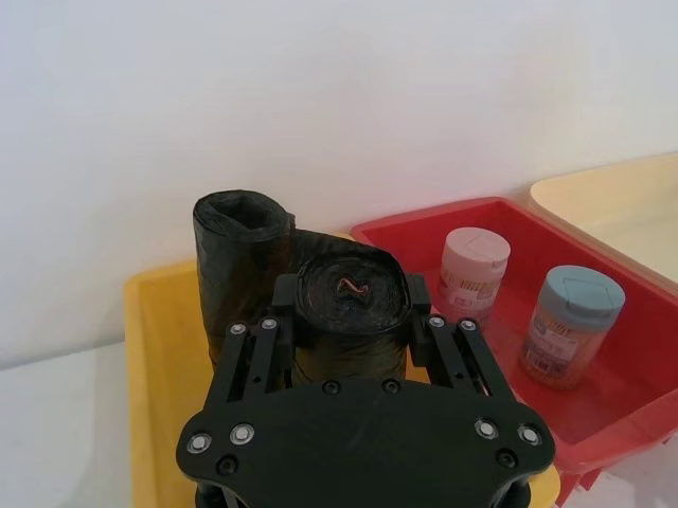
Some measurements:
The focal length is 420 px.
The spot at (176, 148) is at a depth of 277 millimeters.
The spot at (100, 113) sits 246 millimeters from the camera.
The depth at the spot at (97, 109) is 245 millimeters.
From the spot at (211, 58) to the spot at (606, 118) it is 446 millimeters.
Measured from the camera, the spot at (211, 58) is 261 millimeters away.
